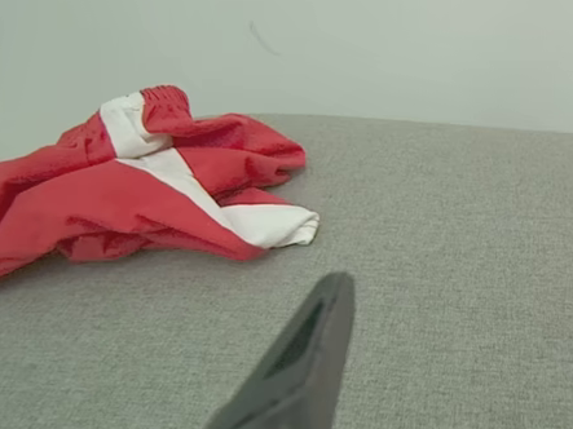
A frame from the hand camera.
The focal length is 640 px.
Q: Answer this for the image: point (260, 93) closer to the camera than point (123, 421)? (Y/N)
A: N
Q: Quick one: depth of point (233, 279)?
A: The z-distance from the camera to point (233, 279) is 31.6 cm.
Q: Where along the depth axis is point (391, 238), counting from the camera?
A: Point (391, 238) is at a depth of 32.2 cm.
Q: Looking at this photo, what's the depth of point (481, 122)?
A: The z-distance from the camera to point (481, 122) is 62.6 cm.
